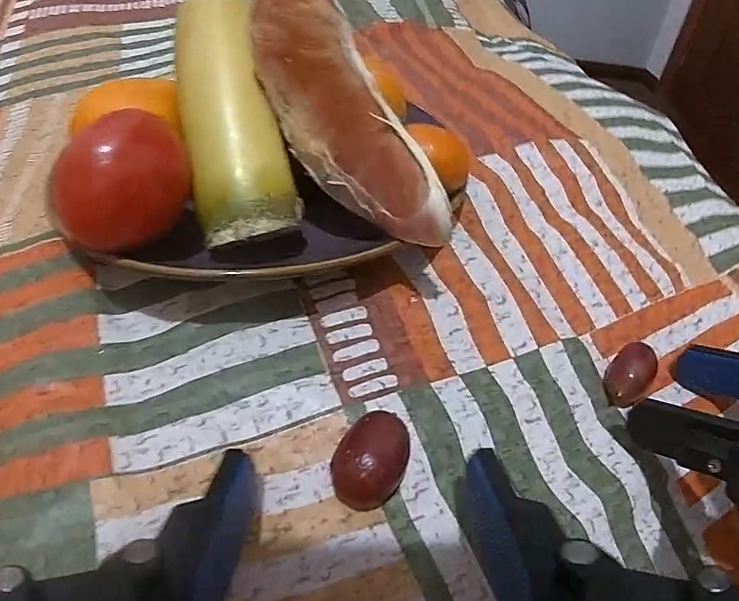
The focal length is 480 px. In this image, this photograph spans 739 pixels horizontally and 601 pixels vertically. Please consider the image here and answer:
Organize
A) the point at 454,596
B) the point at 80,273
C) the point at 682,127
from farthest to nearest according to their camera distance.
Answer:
1. the point at 682,127
2. the point at 80,273
3. the point at 454,596

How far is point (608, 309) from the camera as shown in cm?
19.0

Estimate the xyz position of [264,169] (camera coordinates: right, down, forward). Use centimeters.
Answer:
(-3.4, -4.3, 15.0)

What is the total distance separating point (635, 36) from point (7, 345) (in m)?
2.250

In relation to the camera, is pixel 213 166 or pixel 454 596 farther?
pixel 213 166

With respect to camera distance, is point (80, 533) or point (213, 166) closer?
point (80, 533)

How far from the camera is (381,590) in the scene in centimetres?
11.0

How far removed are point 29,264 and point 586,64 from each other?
81.63 inches

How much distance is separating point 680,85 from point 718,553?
2163mm

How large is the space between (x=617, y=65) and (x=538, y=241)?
2.072 meters

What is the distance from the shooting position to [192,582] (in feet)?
0.222

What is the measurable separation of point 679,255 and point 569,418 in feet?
0.441

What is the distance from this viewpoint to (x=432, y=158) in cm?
17.7

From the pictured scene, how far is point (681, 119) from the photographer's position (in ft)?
5.418

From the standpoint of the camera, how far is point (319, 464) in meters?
0.134

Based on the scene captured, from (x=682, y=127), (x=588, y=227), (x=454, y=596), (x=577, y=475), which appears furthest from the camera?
(x=682, y=127)

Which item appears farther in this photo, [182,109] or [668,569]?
[182,109]

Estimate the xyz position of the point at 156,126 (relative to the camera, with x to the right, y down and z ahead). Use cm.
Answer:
(-6.9, -5.9, 13.9)

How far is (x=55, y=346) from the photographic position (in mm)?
146

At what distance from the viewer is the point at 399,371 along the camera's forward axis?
0.157 m

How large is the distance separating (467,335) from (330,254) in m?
0.058

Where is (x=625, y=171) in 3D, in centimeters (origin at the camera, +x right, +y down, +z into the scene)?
(15.2, -7.9, 24.9)

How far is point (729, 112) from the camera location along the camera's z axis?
140.2cm
